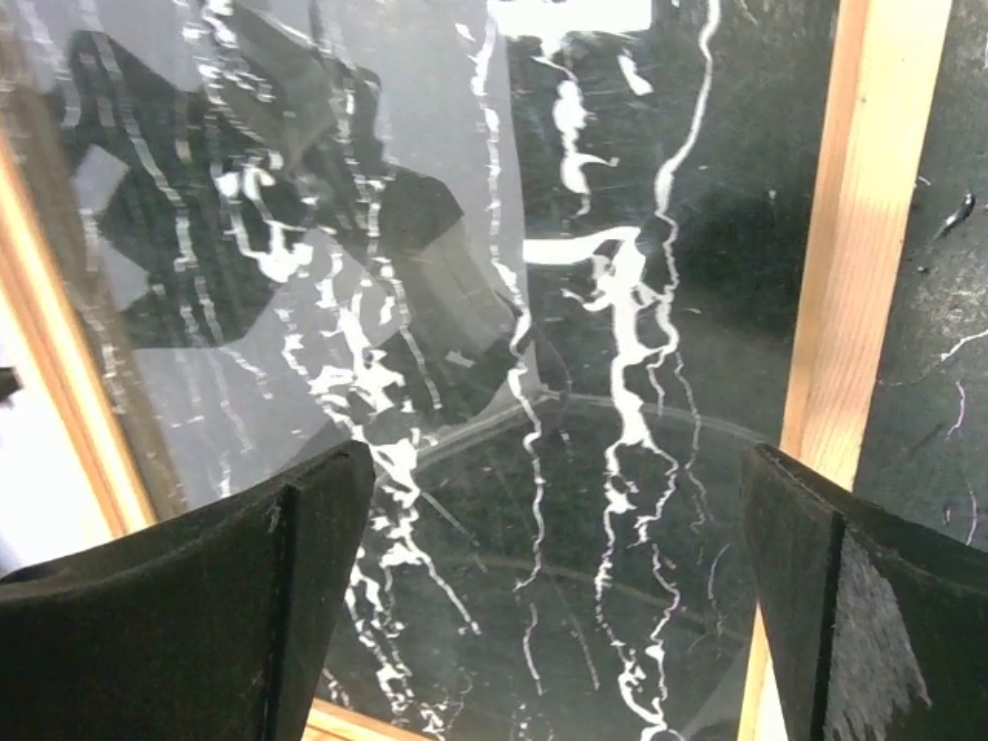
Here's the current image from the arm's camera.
Is the gripper currently to the right of the pane located at (437, 235), so that it must move left? Answer: yep
Depth reading at the pane located at (437, 235) (millimeters)? No need to be exact. Number only. Answer: 206
